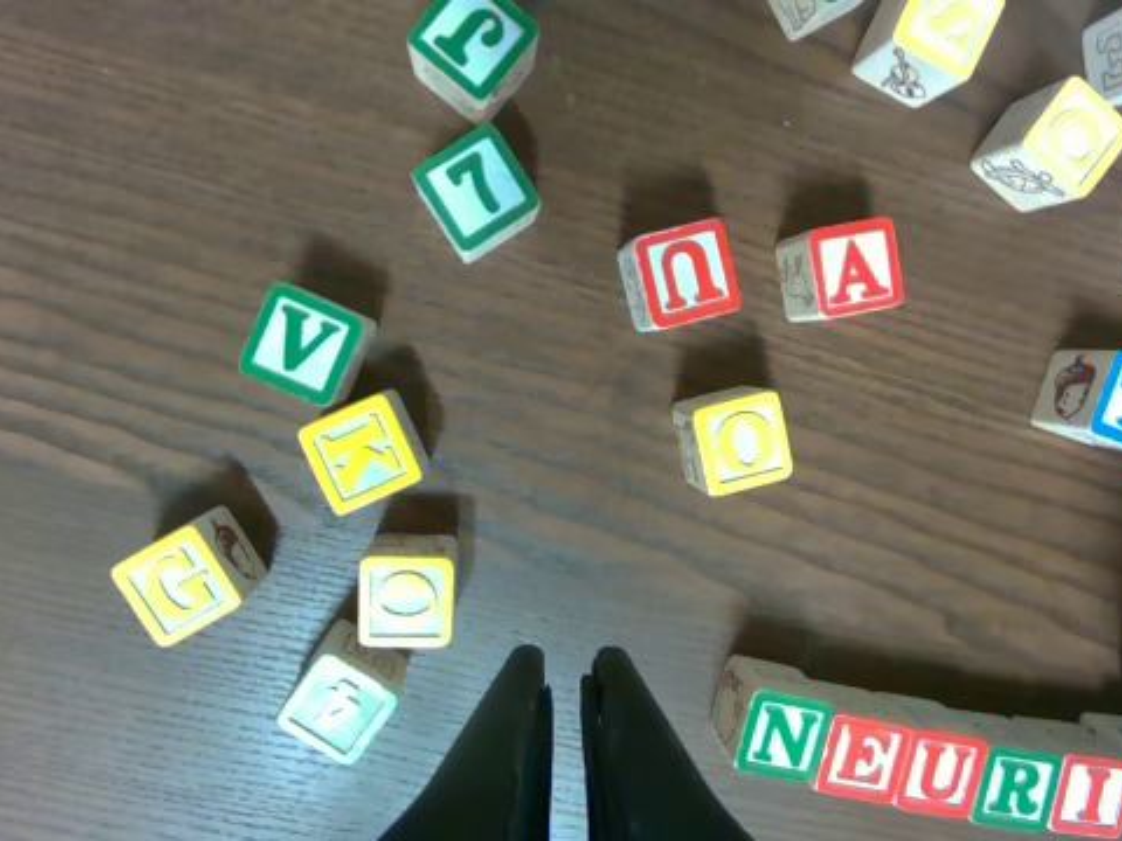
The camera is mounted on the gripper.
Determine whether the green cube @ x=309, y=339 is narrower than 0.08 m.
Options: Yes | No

Yes

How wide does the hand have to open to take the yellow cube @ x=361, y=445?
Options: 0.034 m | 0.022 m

0.034 m

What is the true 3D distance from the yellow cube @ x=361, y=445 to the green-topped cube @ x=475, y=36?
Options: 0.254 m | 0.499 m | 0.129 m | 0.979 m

0.129 m

